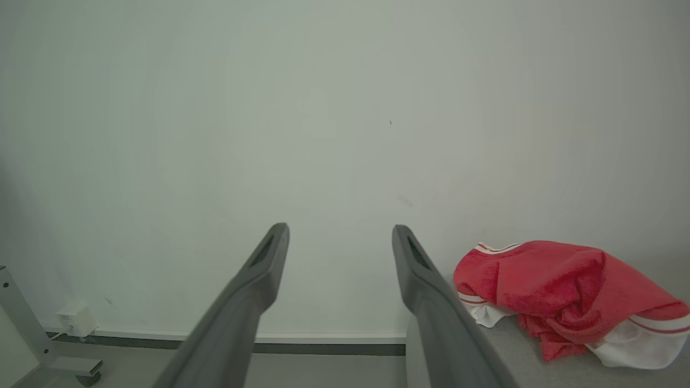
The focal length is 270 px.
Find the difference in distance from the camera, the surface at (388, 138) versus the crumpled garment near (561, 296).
259 mm.
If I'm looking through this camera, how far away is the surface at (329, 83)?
501 mm.
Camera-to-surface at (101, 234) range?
700 mm.
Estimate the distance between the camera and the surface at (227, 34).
492 mm.
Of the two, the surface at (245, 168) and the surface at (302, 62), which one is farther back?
The surface at (245, 168).
